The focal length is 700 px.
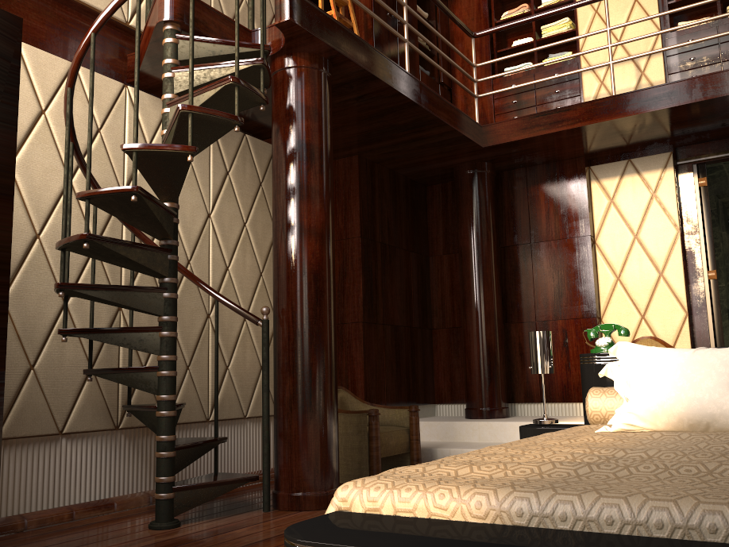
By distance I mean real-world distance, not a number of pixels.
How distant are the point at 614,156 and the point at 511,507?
4605mm

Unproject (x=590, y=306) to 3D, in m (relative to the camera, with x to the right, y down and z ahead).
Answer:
(1.65, 0.24, 5.12)

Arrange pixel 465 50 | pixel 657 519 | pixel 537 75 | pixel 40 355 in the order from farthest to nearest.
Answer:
pixel 465 50 → pixel 537 75 → pixel 40 355 → pixel 657 519

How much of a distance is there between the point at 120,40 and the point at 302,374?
208cm

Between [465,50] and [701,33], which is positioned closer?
[701,33]

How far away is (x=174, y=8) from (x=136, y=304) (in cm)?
135

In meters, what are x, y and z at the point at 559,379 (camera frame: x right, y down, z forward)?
(1.44, 0.78, 5.18)

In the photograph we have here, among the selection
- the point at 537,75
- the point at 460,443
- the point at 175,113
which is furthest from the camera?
the point at 537,75

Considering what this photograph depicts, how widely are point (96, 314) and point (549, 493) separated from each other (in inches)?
108

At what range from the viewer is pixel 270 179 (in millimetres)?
4633

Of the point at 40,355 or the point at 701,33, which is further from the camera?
the point at 701,33

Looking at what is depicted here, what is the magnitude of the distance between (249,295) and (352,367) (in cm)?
100

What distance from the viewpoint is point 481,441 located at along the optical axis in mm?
4777

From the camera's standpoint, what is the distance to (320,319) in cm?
335

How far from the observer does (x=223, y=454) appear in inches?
159

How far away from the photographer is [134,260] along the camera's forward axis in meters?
2.91

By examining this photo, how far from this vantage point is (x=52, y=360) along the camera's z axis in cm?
319

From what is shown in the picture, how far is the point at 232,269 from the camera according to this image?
13.9 feet

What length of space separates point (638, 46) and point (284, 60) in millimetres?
3056

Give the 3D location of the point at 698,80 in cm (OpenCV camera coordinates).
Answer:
(205, -119, 428)

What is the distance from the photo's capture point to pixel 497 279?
527cm

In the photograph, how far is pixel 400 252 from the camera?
216 inches

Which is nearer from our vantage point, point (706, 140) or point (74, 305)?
point (74, 305)
